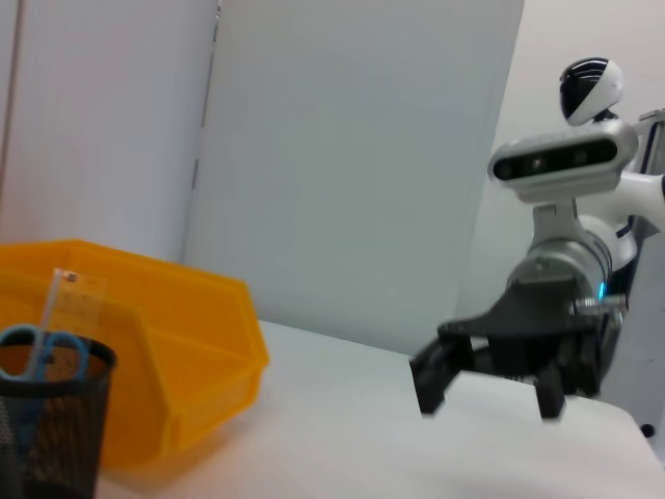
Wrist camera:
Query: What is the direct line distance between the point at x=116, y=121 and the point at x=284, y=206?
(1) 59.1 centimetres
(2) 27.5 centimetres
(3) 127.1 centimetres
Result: 2
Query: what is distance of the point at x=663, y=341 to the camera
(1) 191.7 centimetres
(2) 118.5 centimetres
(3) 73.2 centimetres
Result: 1
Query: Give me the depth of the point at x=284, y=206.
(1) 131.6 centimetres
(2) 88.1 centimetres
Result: 2
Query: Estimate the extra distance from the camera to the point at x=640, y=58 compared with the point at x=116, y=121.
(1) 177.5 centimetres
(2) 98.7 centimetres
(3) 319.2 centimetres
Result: 1
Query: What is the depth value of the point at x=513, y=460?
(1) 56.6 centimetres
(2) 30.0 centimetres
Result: 1
